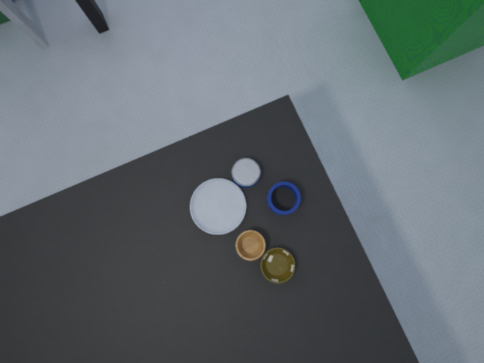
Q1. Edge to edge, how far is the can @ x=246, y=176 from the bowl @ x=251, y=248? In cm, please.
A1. 12.9

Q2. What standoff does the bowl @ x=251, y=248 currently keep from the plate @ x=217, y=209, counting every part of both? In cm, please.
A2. 2.7

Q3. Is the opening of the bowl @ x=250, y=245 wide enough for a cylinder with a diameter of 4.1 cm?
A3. yes

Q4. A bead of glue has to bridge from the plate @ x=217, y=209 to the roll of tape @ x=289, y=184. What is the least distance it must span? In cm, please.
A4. 6.3

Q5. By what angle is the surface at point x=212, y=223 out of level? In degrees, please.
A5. 0

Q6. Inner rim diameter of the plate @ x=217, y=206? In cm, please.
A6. 15.9

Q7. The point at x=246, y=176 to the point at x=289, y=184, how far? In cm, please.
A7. 12.6

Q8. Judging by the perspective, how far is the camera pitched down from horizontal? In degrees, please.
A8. 81

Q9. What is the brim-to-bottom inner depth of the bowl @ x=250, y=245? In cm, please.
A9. 4.0

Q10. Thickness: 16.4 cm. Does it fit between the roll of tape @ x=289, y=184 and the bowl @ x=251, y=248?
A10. no

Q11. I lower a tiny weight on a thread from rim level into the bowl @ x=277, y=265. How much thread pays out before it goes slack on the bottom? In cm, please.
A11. 2.4

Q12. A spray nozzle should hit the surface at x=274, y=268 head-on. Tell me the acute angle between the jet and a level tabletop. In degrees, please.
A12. 90

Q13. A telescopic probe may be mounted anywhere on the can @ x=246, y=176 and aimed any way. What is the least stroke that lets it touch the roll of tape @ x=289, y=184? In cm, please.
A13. 4.5

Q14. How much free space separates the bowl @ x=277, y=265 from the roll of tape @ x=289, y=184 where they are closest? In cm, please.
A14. 9.5

